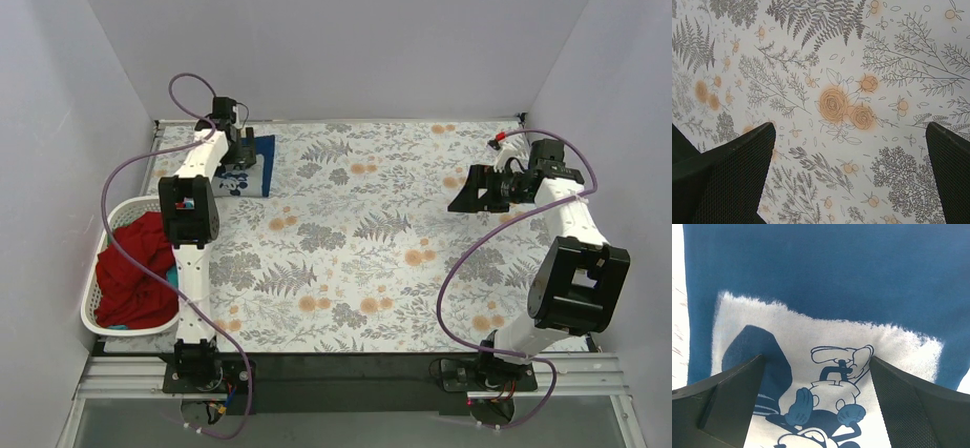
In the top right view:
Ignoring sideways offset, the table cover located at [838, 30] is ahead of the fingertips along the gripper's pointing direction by 17.1cm.
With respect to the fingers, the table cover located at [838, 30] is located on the left.
